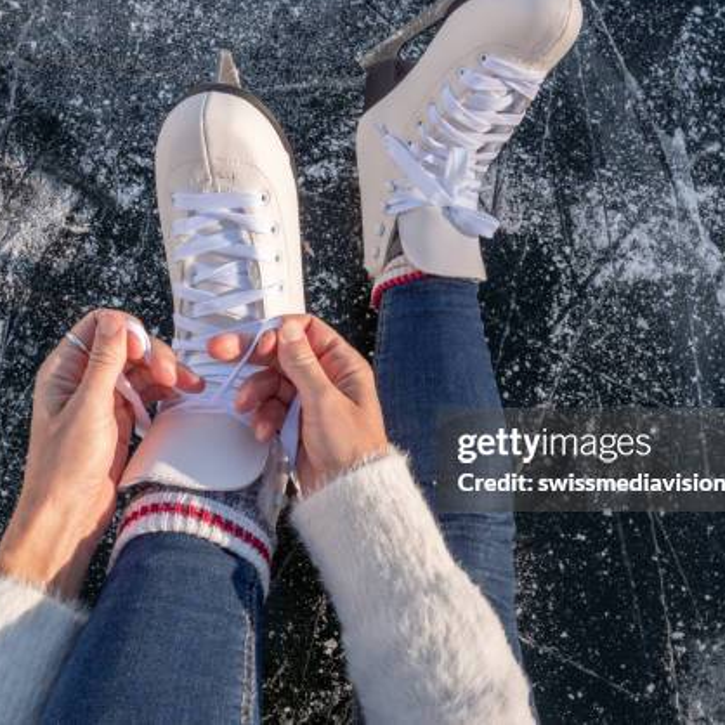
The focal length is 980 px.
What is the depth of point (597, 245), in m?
0.773
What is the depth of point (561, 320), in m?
0.764
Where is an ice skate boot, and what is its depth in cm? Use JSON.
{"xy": [219, 274], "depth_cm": 67.9}
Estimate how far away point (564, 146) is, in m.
0.786
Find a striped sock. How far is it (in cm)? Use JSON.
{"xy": [200, 524], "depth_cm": 56.8}
